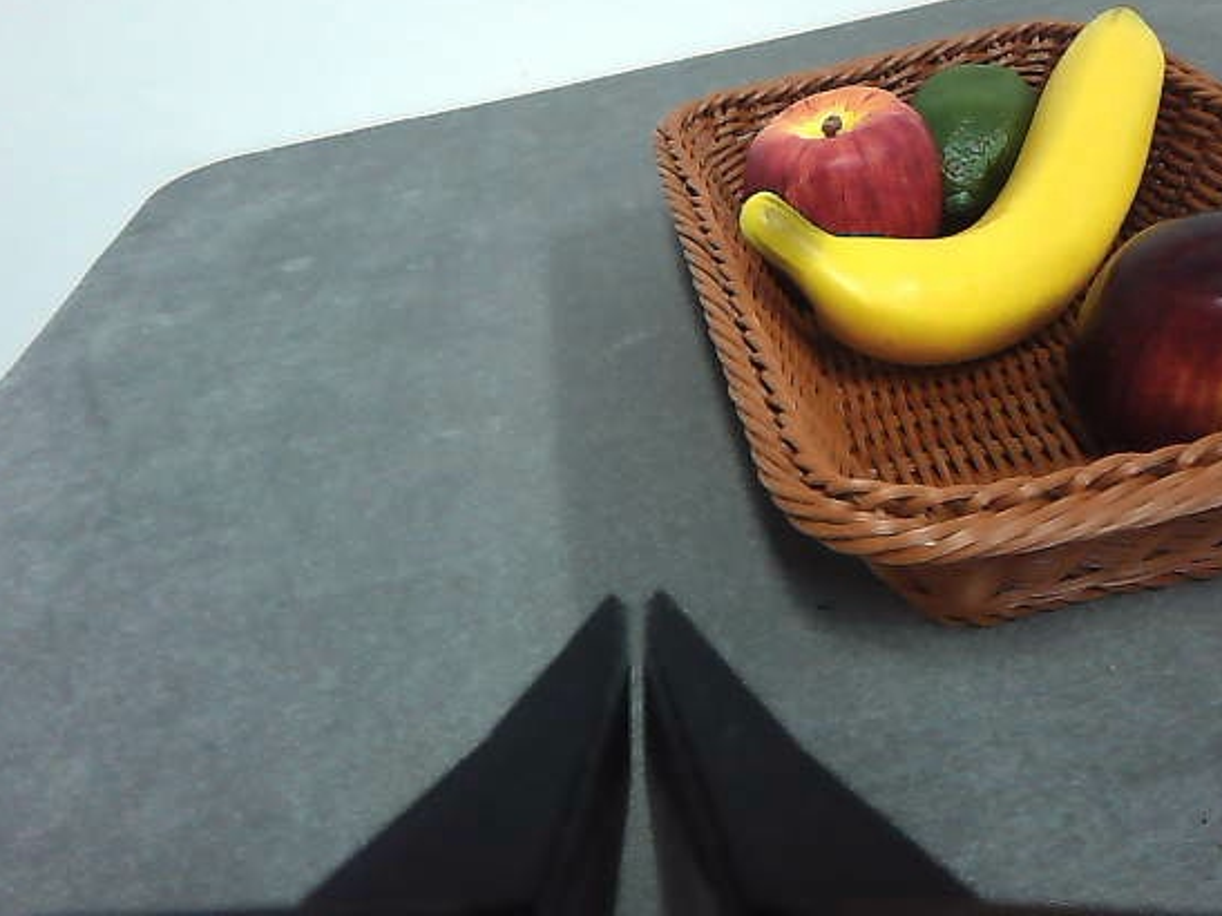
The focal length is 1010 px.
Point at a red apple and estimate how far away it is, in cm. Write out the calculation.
Position in the image: (847, 155)
Endpoints: (747, 160), (939, 160)
Span in the image = 939 - 747 = 192 px
Real span ≈ 6.5 cm
Distance = focal length * real span / span in the image = 1010 * 6.5 / 192 = 34.2 cm
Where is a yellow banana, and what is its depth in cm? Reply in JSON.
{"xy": [961, 296], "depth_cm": 30.6}
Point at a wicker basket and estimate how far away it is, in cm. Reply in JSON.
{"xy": [1100, 526], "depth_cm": 20.4}
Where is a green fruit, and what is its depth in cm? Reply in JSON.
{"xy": [975, 106], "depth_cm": 37.8}
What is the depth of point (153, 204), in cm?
66.3
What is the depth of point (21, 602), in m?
0.34
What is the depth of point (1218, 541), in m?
0.24
